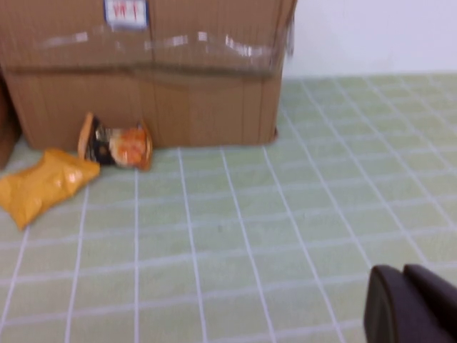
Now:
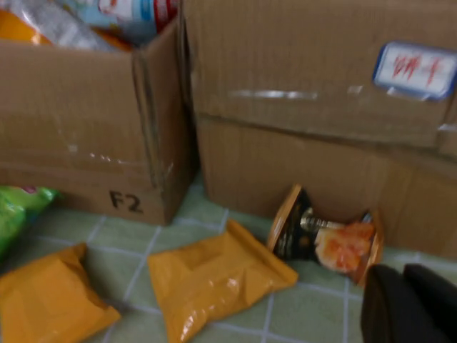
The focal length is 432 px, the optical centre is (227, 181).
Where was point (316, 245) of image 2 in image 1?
[111, 150]
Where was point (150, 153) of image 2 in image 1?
out of view
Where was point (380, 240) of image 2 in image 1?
[150, 140]
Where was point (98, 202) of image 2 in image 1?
out of view
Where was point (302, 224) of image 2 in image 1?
[97, 137]
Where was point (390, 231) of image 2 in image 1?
[157, 134]
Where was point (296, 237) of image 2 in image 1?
[96, 148]
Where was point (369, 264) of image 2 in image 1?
[147, 156]
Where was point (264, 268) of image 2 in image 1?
[76, 165]
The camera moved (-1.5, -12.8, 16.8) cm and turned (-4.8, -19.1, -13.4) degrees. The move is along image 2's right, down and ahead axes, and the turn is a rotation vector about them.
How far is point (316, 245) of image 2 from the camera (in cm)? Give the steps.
Match in image 1: (111, 150)
Lens distortion: small
Without the rotation = (111, 150) rotated by (4.8, 19.1, 13.4) degrees = (270, 106)
Shift in y = 106 − 245 = -139 px
Pixels from centre = 106 − 181 = -75 px
Depth = (focal length × move down − pixels from centre × move ahead) / shift = (432 × (-12.8) − (-75) × 16.8) / (-139) = (-5529.6 − (-1260)) / (-139) = -4269.6 / (-139) = 30.7 cm
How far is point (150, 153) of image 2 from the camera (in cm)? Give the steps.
Match in image 1: out of view, so can't triangulate
Depth by eye ≈ 29.0 cm
